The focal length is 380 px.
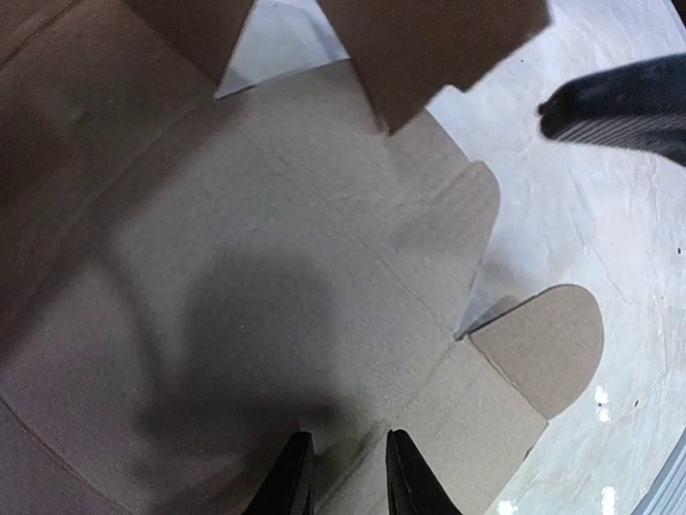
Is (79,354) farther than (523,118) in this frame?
No

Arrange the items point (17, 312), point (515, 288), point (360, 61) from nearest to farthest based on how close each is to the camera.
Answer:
point (17, 312) < point (360, 61) < point (515, 288)

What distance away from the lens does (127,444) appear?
0.079 metres

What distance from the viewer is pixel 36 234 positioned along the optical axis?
7.5 centimetres

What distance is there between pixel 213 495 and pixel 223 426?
2.2cm

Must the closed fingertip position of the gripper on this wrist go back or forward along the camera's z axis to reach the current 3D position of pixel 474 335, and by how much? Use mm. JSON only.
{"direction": "forward", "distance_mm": 23}

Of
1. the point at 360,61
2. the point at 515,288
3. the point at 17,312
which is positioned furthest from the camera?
the point at 515,288

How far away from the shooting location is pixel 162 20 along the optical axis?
0.085 meters

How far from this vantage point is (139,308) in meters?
0.084

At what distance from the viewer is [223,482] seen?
0.285ft

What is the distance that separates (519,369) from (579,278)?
0.055m

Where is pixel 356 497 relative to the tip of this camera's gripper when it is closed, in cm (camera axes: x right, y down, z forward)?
(0.2, 2.2, 0.5)

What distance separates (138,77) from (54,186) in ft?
0.122

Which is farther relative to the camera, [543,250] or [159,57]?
[543,250]

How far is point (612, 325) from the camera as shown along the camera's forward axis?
154 millimetres

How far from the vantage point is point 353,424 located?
0.332ft

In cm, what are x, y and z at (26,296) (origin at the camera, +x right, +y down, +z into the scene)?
(-8.2, 1.0, 7.3)

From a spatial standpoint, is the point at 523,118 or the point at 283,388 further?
the point at 523,118

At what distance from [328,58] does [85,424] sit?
0.421ft

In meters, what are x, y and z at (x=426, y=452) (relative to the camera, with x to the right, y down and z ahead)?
(0.026, 0.062, 0.109)

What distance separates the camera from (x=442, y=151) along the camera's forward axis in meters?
0.119

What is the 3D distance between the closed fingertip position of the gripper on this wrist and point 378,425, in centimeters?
1.3

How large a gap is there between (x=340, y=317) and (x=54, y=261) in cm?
7.8

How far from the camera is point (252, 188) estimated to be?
0.096 metres

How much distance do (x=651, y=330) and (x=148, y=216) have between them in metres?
0.254

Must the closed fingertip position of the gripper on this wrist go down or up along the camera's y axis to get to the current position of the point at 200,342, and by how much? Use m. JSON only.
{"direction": "up", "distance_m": 0.030}

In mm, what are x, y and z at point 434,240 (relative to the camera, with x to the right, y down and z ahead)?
(28, -5, 115)
